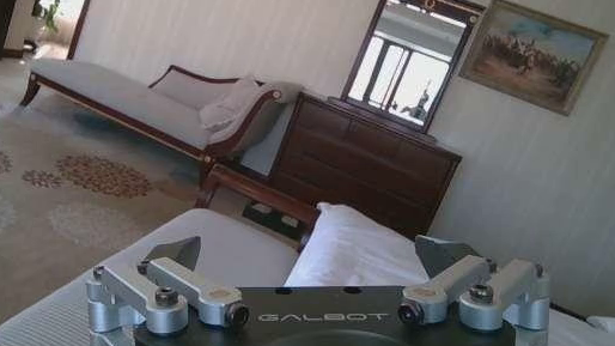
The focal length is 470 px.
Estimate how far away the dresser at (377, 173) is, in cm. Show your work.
Physical span: about 113.1 cm
Opposite edges: (285, 135), (440, 199)
Span in the image = sqrt((440 - 285)^2 + (199 - 135)^2) = 168 px
Distance = focal length * physical span / span in the image = 470 * 113.1 / 168 = 316.4 cm
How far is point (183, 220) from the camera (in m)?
1.632
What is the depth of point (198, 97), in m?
3.807
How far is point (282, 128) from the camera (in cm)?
374.6
